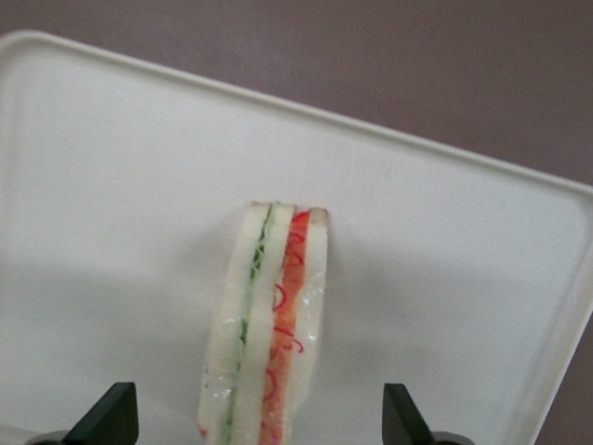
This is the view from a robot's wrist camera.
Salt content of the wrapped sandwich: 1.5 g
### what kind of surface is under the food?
It's lying on a white tray with rounded corners and a raised rim.

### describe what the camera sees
A plastic-wrapped sandwich with green and orange-red filling layers sits in a white tray on a brownish surface, with two black gripper fingers at the bottom.

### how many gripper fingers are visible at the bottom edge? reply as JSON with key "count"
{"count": 2}

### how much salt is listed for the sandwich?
1.5 g

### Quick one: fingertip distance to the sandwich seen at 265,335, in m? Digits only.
0.039

